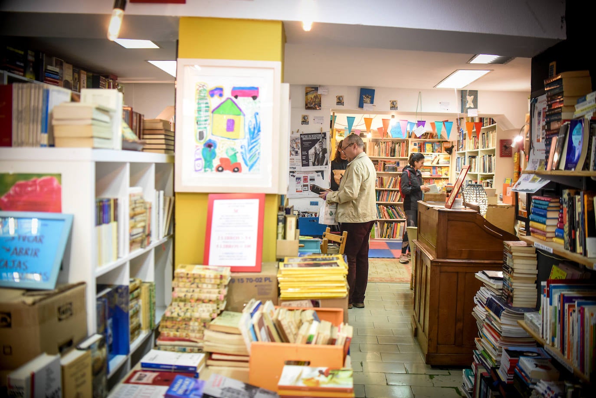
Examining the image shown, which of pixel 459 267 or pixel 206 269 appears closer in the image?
pixel 206 269

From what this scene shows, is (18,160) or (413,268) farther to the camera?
(413,268)

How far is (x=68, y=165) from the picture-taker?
1643 millimetres

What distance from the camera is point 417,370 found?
3.13 metres

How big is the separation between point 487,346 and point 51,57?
4.95 metres

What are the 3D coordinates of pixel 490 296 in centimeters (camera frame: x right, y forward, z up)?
(134, 272, -68)

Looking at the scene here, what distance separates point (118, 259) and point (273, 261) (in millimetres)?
1002

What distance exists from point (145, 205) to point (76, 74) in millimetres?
3412

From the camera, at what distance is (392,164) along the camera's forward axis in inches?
338

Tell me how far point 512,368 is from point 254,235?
1.75 metres

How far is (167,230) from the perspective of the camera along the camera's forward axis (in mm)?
2615

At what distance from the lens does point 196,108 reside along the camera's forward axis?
2477mm

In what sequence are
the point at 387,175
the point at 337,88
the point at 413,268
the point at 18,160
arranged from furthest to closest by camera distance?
the point at 387,175, the point at 337,88, the point at 413,268, the point at 18,160

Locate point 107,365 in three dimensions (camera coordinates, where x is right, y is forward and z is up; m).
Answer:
(-0.89, 1.81, -0.77)

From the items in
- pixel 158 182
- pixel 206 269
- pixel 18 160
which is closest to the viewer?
pixel 18 160

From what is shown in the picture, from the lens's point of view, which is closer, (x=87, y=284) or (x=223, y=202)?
(x=87, y=284)

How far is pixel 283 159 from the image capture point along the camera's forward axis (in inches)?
99.5

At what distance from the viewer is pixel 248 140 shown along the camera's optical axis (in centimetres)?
249

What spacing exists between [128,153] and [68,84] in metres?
3.26

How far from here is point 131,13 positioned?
7.89ft

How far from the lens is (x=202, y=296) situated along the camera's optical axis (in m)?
2.12

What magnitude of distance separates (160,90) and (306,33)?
4.22m

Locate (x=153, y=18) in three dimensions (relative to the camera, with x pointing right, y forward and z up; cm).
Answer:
(-92, 247, 114)
